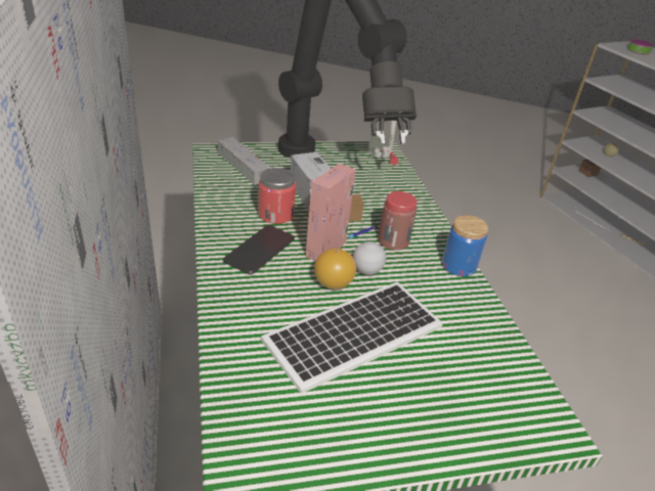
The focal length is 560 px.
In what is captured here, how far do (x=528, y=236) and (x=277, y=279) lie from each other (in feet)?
5.299

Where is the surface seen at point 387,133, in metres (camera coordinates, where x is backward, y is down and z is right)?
(-1.502, -0.301, 0.161)

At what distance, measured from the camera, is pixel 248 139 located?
9.505 feet

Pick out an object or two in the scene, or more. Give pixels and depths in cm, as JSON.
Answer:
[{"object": "phone", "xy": [258, 250], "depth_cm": 114.8}, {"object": "box", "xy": [330, 210], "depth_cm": 107.6}, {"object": "jar", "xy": [397, 220], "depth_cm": 115.0}, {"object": "keyboard", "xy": [349, 336], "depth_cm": 96.2}]

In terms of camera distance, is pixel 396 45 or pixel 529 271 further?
pixel 529 271

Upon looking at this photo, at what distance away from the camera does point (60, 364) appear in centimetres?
59.0

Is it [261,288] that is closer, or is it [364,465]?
[364,465]

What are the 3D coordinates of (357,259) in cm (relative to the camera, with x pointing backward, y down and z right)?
(-109.4, 2.7, 5.9)

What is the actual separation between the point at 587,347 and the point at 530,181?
113.5cm

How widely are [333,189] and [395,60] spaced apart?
39.3 cm

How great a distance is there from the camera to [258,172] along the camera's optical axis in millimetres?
1354

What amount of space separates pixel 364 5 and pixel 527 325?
48.80 inches

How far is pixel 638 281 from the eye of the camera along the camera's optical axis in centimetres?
219.9

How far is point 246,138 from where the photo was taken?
9.530ft

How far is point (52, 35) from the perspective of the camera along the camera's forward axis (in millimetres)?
632

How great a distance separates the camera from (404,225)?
1159 mm

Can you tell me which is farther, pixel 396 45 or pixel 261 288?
pixel 396 45

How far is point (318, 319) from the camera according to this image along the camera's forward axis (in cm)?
98.8
